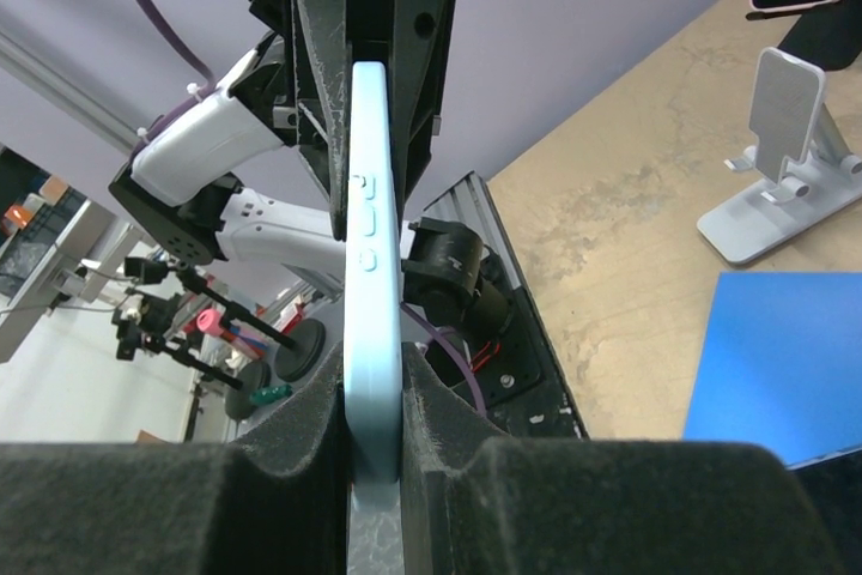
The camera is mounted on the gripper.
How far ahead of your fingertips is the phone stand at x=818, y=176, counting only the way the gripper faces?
246mm
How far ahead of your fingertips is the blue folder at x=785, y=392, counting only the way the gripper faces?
85mm
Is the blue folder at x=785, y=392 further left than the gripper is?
No
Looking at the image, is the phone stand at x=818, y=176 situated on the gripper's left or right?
Right
